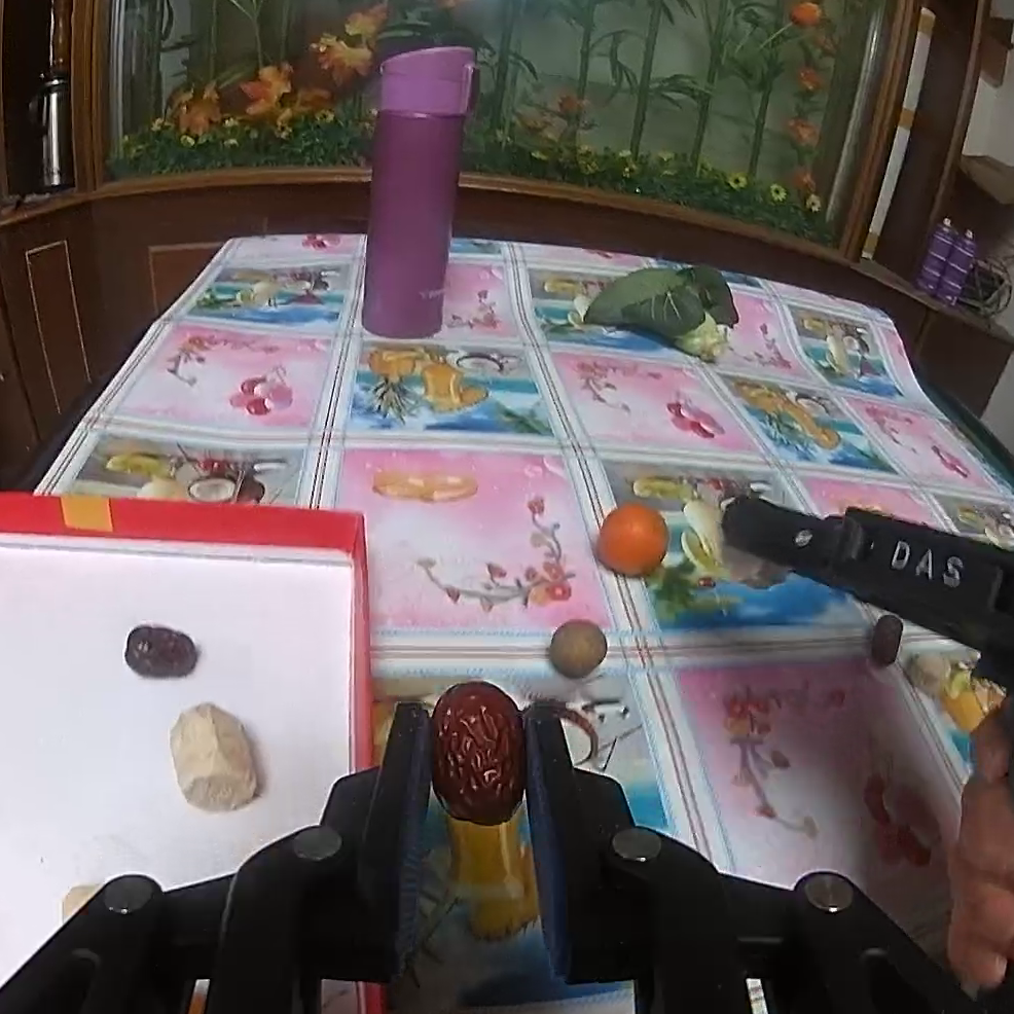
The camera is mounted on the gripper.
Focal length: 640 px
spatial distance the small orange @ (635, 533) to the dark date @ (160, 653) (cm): 20.6
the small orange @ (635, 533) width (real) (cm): 3.2
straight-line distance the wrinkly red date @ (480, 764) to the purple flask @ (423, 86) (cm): 41.2
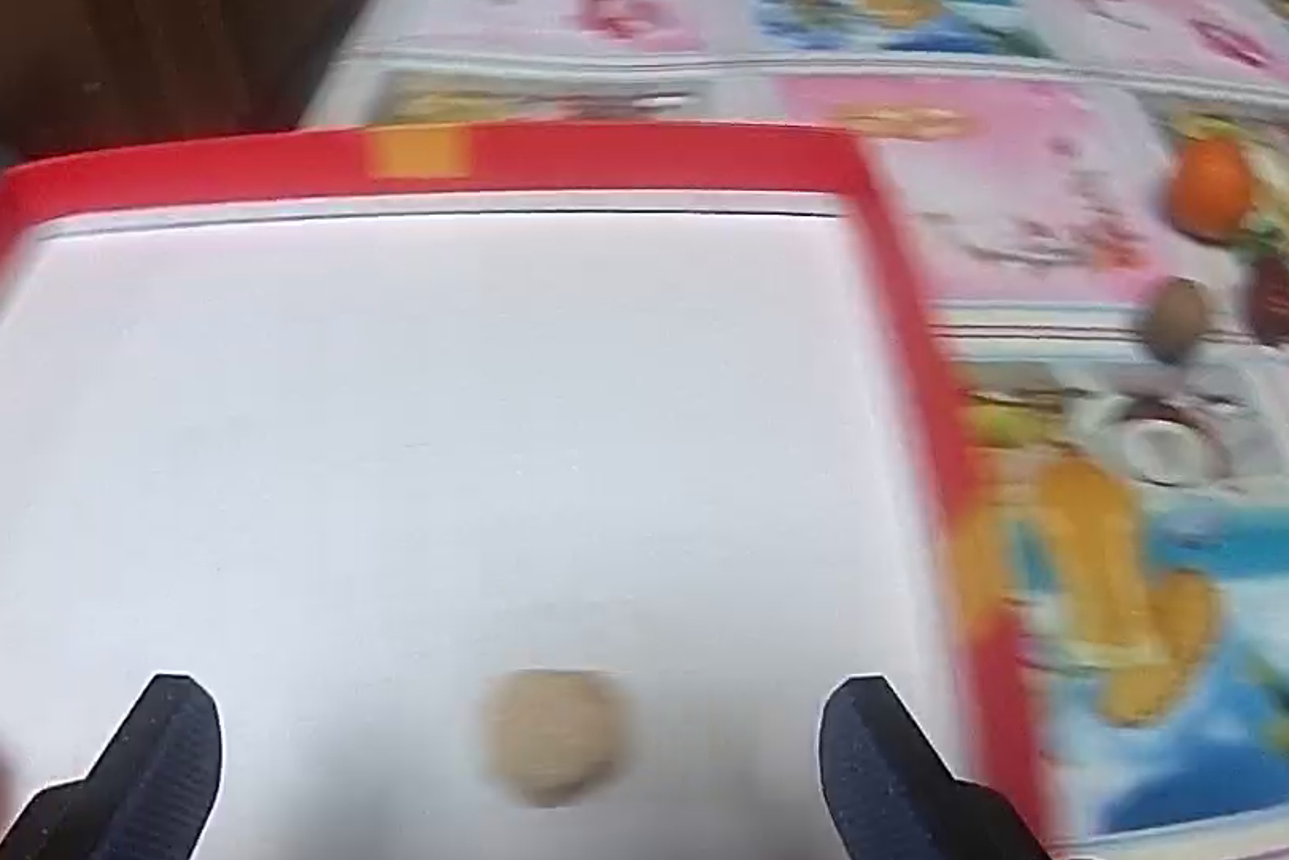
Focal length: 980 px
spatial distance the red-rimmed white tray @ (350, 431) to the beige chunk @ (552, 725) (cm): 9.5
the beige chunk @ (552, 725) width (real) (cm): 2.3
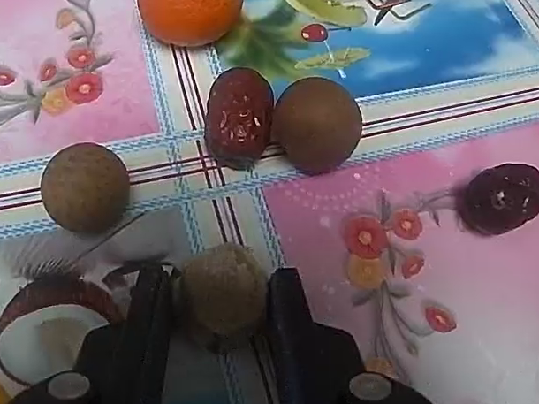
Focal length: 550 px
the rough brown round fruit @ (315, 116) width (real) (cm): 2.3
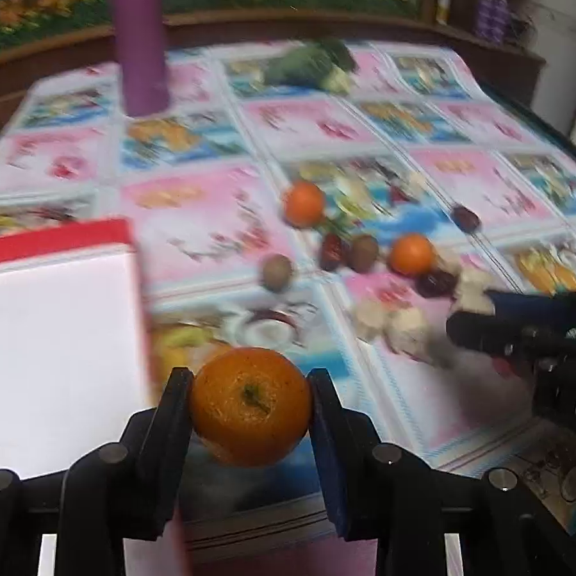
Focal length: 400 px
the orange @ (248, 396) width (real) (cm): 3.3
